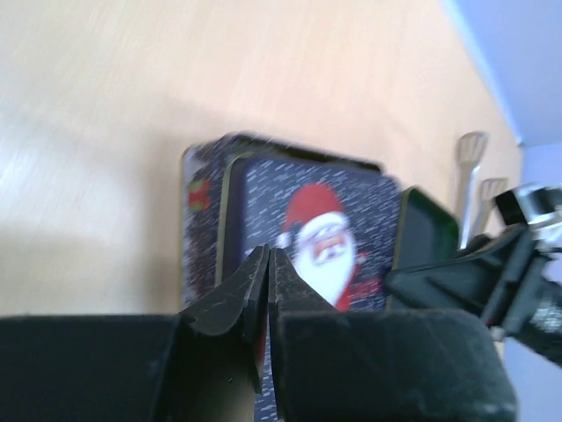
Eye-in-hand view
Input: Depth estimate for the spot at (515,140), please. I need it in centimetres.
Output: 80.4 cm from the camera.
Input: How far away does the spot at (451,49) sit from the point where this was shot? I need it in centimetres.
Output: The camera is 55.2 cm from the spot at (451,49).
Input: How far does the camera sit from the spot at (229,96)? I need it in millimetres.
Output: The spot at (229,96) sits about 260 mm away.
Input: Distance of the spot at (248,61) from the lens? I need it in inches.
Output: It's about 10.7 in away.
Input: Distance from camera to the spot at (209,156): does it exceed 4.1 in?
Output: yes
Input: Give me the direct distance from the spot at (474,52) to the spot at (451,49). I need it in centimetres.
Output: Approximately 11.1 cm.
